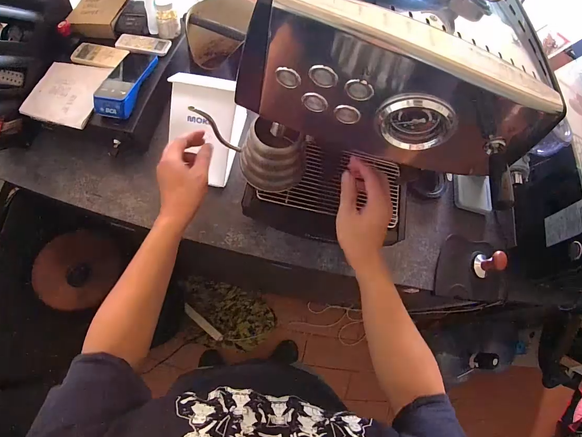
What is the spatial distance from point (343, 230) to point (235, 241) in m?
0.277

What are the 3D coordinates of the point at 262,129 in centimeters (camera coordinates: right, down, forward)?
(-3.9, -12.5, 44.0)

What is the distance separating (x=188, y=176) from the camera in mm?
420

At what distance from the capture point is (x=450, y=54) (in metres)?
0.183

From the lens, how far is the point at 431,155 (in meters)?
0.382

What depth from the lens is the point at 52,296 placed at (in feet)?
2.455

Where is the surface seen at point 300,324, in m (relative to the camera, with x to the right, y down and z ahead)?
(0.046, 0.489, 1.420)

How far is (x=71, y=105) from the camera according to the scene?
52.4 cm

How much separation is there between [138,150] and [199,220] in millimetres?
237

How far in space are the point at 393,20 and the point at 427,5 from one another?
3.00 inches

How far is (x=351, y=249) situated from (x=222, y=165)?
310 mm

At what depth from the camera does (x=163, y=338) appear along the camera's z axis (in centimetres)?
129.8

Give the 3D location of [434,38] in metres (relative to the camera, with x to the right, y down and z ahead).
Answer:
(0.103, -0.123, 0.182)

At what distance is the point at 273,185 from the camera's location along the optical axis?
521mm

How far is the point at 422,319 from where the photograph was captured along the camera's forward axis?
3.634 ft

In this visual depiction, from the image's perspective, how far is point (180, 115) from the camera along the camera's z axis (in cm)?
53.5
